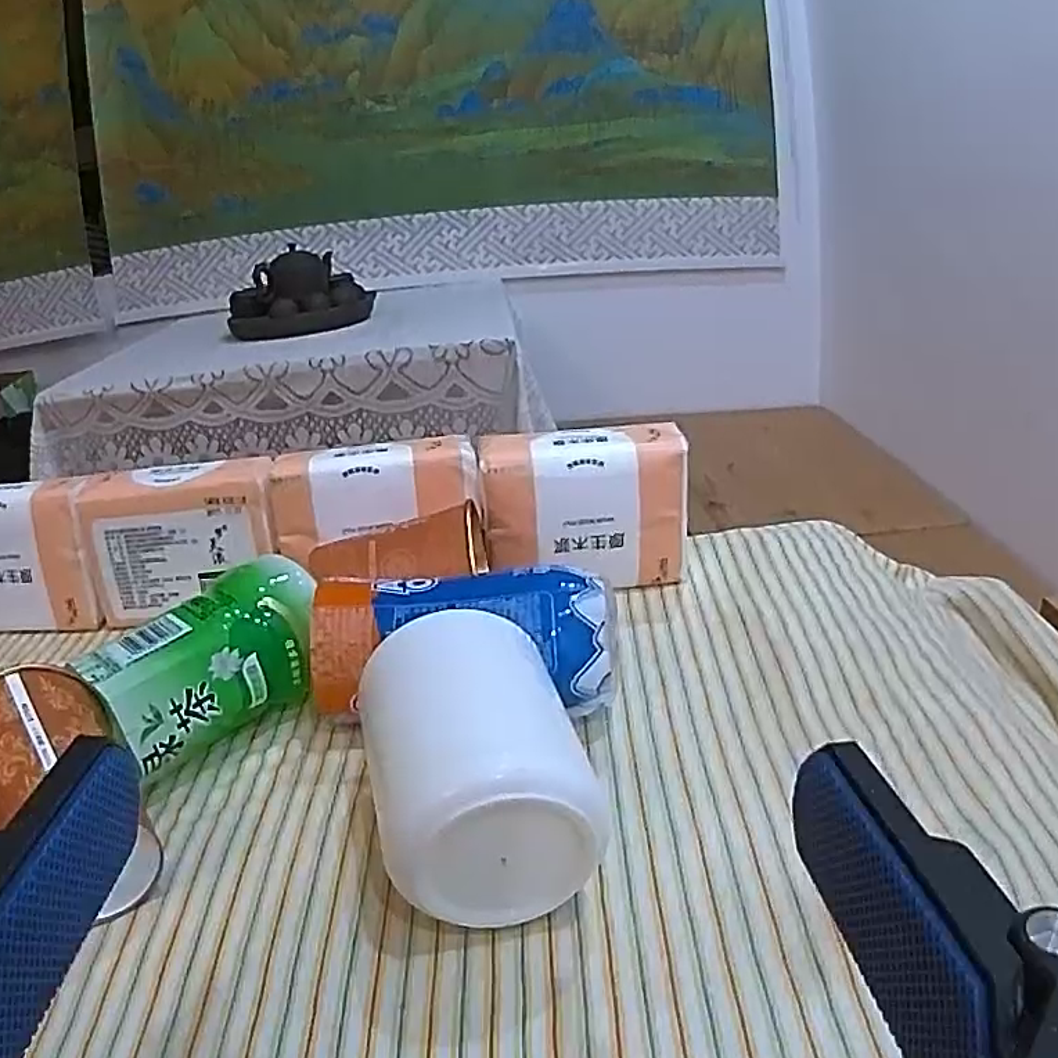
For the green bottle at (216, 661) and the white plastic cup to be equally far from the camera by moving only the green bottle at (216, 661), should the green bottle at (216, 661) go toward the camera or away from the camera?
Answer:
toward the camera
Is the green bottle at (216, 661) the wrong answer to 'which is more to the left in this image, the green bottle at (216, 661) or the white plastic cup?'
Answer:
no
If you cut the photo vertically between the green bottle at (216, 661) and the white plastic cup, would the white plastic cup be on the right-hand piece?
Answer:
yes
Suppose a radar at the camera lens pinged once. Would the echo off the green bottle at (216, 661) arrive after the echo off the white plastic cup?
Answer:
yes
